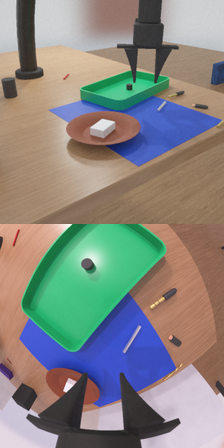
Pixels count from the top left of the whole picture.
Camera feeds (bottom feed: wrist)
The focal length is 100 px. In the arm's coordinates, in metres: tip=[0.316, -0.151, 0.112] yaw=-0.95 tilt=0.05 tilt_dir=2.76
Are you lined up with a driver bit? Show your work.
Driver bit: pixel (132, 339)
Spot straight below the gripper: (107, 349)
Gap right in the image ≈ 0.043 m
Gap up in the image ≈ 0.023 m
Image right, in the arm's axes = (cos(yaw), sin(yaw)) = (cos(-0.95), sin(-0.95)) = (0.582, -0.813)
Image up, in the arm's axes = (-sin(yaw), cos(yaw)) = (0.813, 0.582)
Move = gap right × image right + gap up × image up = 0.043 × (0.582, -0.813) + 0.023 × (0.813, 0.582) = (0.044, -0.022) m
Goal = tip + move = (0.316, -0.151) + (0.044, -0.022) = (0.360, -0.173) m
Length of the move = √(0.044² + (-0.022)²) = 0.049 m
Lined up (within 0.02 m)? 0.049 ≥ 0.02, so no
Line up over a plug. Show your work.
Plug: pixel (175, 340)
Spot straight below the gripper: (107, 349)
Gap right in the image ≈ 0.130 m
Gap up in the image ≈ 0.017 m
Image right, in the arm's axes = (cos(yaw), sin(yaw)) = (cos(-0.95), sin(-0.95)) = (0.582, -0.813)
Image up, in the arm's axes = (-sin(yaw), cos(yaw)) = (0.813, 0.582)
Move = gap right × image right + gap up × image up = 0.130 × (0.582, -0.813) + 0.017 × (0.813, 0.582) = (0.089, -0.096) m
Goal = tip + move = (0.316, -0.151) + (0.089, -0.096) = (0.405, -0.247) m
Length of the move = √(0.089² + (-0.096)²) = 0.131 m
Lined up before the move (within 0.02 m)? 0.131 ≥ 0.02, so no
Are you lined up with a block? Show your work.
Block: pixel (69, 384)
Spot straight below the gripper: (107, 349)
Gap right in the image ≈ -0.088 m
Gap up in the image ≈ -0.086 m
Image right, in the arm's axes = (cos(yaw), sin(yaw)) = (cos(-0.95), sin(-0.95)) = (0.582, -0.813)
Image up, in the arm's axes = (-sin(yaw), cos(yaw)) = (0.813, 0.582)
Move = gap right × image right + gap up × image up = -0.088 × (0.582, -0.813) + (-0.086) × (0.813, 0.582) = (-0.121, 0.021) m
Goal = tip + move = (0.316, -0.151) + (-0.121, 0.021) = (0.195, -0.130) m
Length of the move = √((-0.121)² + 0.021²) = 0.123 m
Lined up (within 0.02 m)? 0.123 ≥ 0.02, so no
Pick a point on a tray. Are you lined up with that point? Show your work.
Tray: pixel (81, 290)
Spot straight below the gripper: (107, 349)
Gap right in the image ≈ -0.038 m
Gap up in the image ≈ 0.103 m
Image right, in the arm's axes = (cos(yaw), sin(yaw)) = (cos(-0.95), sin(-0.95)) = (0.582, -0.813)
Image up, in the arm's axes = (-sin(yaw), cos(yaw)) = (0.813, 0.582)
Move = gap right × image right + gap up × image up = -0.038 × (0.582, -0.813) + 0.103 × (0.813, 0.582) = (0.062, 0.091) m
Goal = tip + move = (0.316, -0.151) + (0.062, 0.091) = (0.378, -0.060) m
Length of the move = √(0.062² + 0.091²) = 0.110 m
Lined up (within 0.02 m)? 0.110 ≥ 0.02, so no
